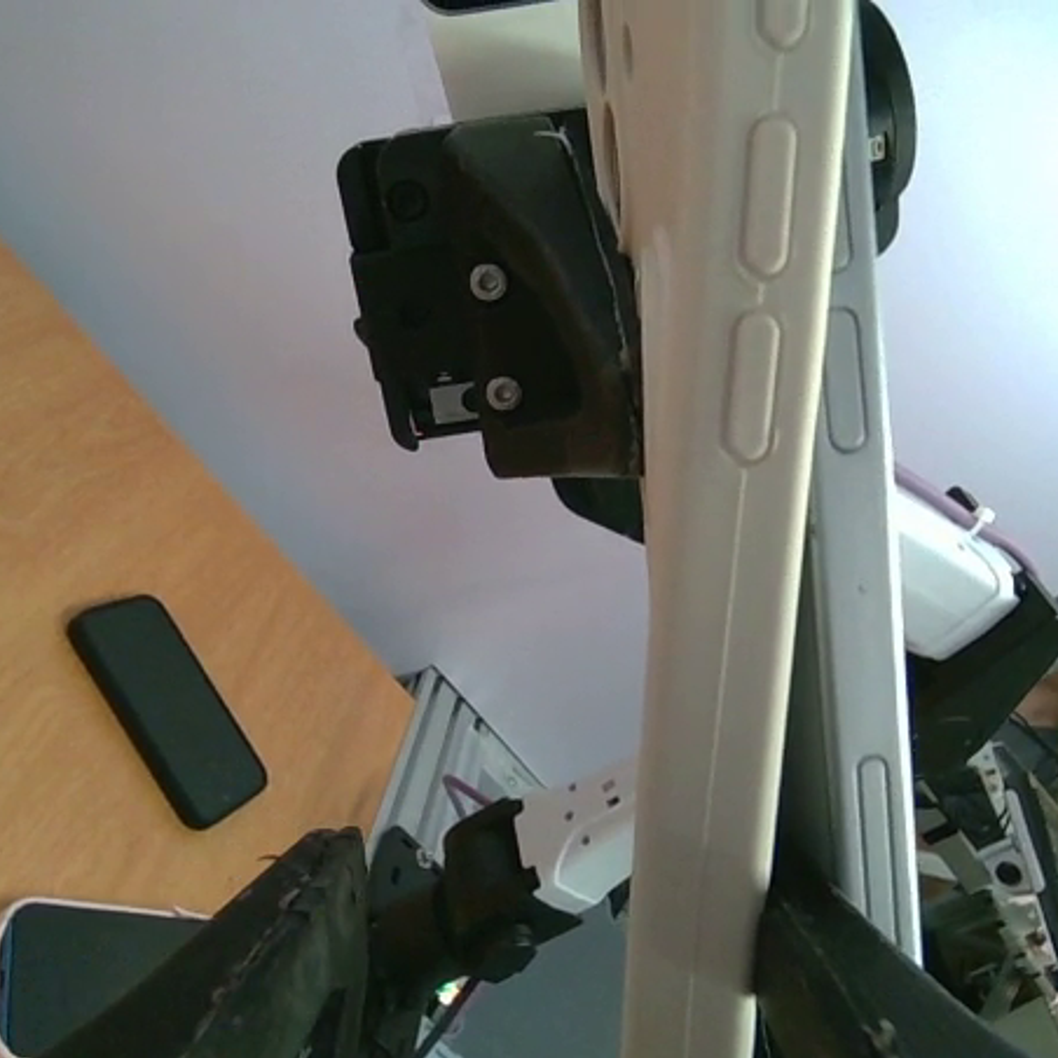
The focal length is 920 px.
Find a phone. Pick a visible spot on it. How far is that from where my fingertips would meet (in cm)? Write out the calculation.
Where the fingertips would meet: at (539, 879), depth ≈ 9.5 cm
Phone: at (132, 649), depth ≈ 55.9 cm
Ahead = object depth - fingertip depth = 55.9 - 9.5 = 46.4 cm
Right of the fingertips ≈ -24.6 cm
Down from the fingertips ≈ 2.4 cm
Straight-line distance = √(ahead² + right² + down²) = √(46.4² + (-24.6)² + 2.4²) = 52.6 cm
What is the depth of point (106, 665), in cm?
53.5
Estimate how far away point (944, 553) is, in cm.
38.4
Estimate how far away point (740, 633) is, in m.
0.076
